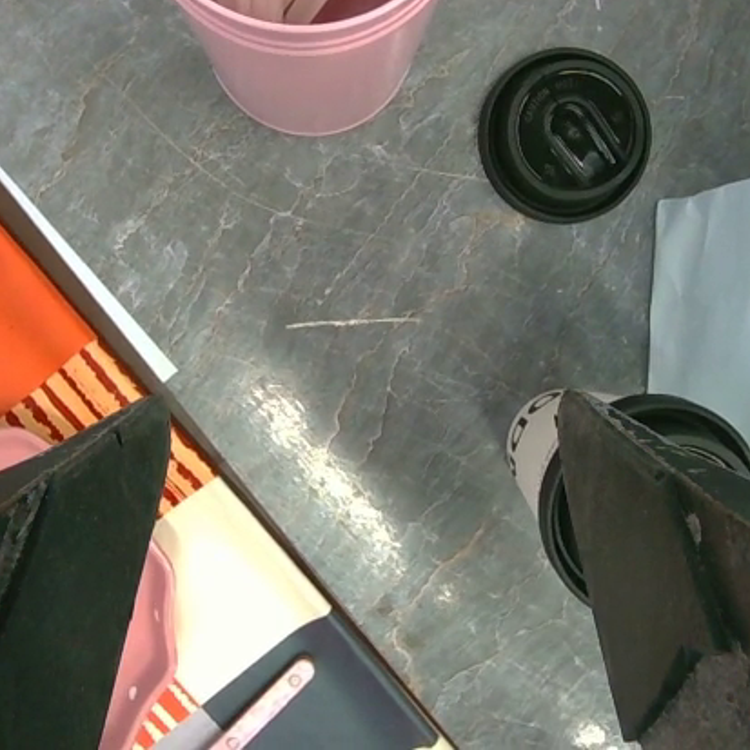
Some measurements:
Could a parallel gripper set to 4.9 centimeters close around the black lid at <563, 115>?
no
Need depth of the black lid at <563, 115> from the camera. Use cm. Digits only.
35.4
